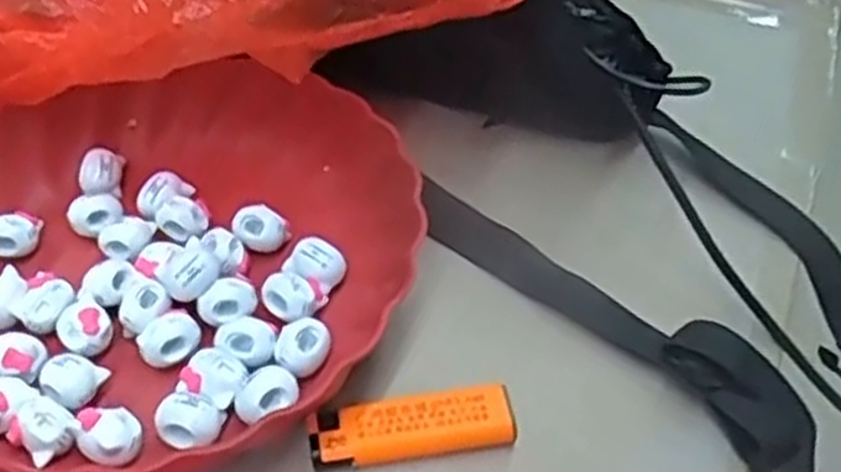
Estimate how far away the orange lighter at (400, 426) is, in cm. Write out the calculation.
Edges: (309, 443), (512, 413)
Physical size ≈ 8.1 cm
Size in pixels = sqrt((512 - 309)^2 + (443 - 413)^2) = 205 px
Focal length ≈ 930 px
Distance = focal length * physical size / size in pixels = 930 * 8.1 / 205 = 36.7 cm
